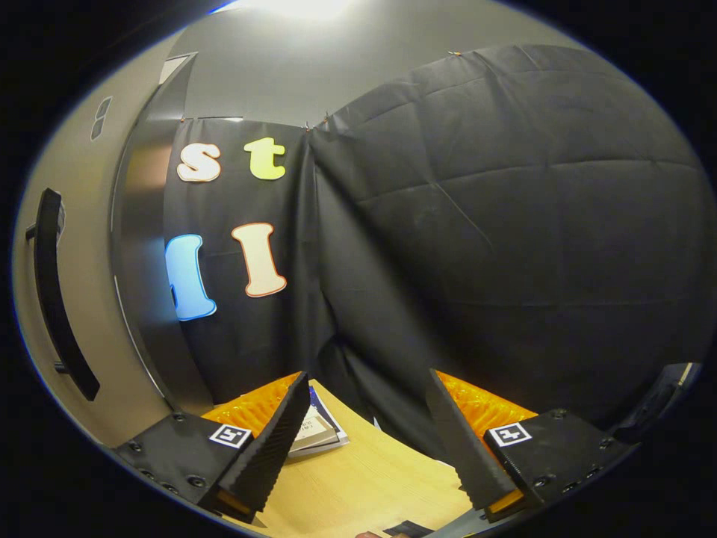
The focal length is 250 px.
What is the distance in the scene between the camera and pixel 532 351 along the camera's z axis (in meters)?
0.46

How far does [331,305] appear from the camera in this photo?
3.141 feet

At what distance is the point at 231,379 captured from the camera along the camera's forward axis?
707mm

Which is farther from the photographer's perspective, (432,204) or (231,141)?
(231,141)

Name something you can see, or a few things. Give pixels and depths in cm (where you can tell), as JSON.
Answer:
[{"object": "light wooden tabletop", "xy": [366, 471]}, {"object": "long dark handle", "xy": [56, 291]}, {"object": "booklet", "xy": [320, 431], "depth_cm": 41.0}]

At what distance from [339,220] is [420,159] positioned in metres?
0.42

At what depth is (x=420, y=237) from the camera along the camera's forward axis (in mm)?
657

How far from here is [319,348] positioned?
947 mm

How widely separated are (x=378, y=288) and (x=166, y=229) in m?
0.79

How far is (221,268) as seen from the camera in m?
0.75

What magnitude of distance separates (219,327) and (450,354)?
2.565ft

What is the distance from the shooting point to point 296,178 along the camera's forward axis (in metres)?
1.03

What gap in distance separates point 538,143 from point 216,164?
1085 millimetres

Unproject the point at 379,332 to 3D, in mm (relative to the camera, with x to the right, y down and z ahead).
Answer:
(76, 260, 823)

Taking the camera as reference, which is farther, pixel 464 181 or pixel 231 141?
pixel 231 141

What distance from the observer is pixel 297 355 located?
0.91 meters

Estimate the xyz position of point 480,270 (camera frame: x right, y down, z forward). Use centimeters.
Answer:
(30.5, 0.2, 54.1)
